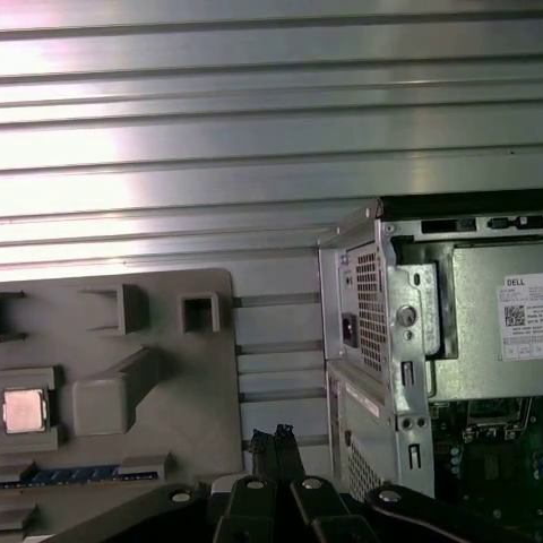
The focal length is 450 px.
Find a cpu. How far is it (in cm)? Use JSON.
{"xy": [24, 411], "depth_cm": 35.0}
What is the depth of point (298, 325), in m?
0.378
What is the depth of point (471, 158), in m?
0.387
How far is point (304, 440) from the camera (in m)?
0.376
